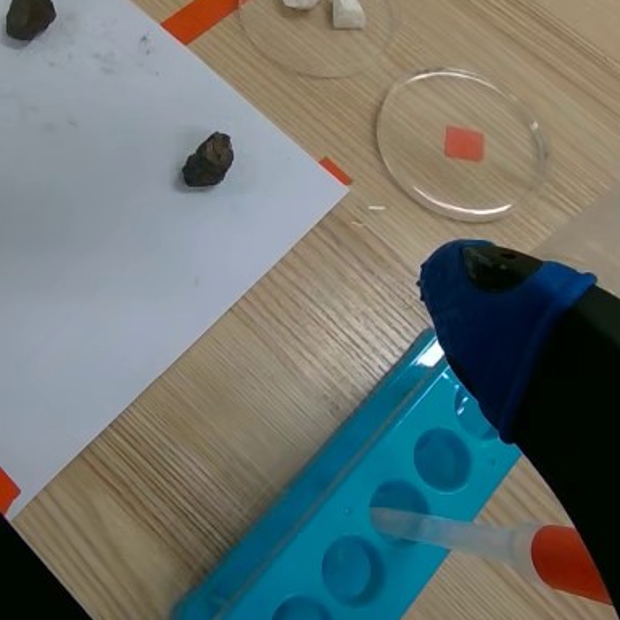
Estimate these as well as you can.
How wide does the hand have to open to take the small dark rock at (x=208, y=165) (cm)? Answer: Approximately 1.9 centimeters
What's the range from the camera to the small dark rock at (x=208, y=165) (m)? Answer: Approximately 0.298 meters
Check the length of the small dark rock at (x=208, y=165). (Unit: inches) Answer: Approximately 1.1 inches
